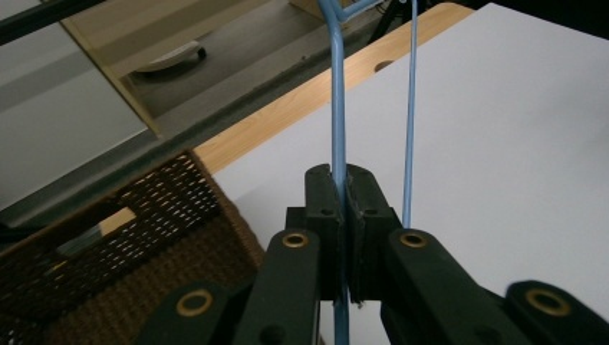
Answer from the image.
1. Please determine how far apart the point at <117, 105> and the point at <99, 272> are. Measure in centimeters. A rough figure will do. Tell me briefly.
Roughly 112 cm in a straight line.
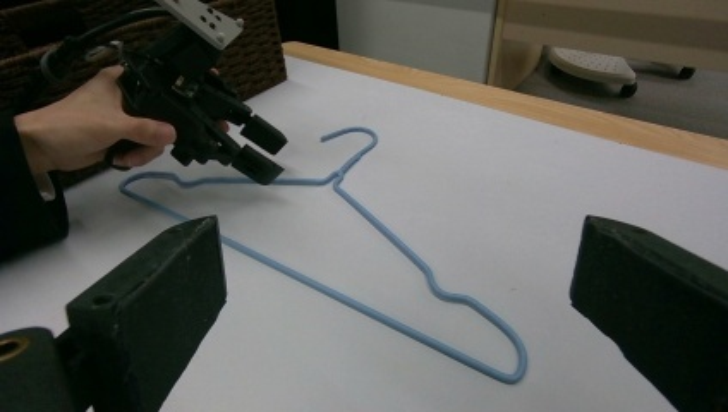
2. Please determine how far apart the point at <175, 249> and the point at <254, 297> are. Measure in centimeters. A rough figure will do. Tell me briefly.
Roughly 20 cm in a straight line.
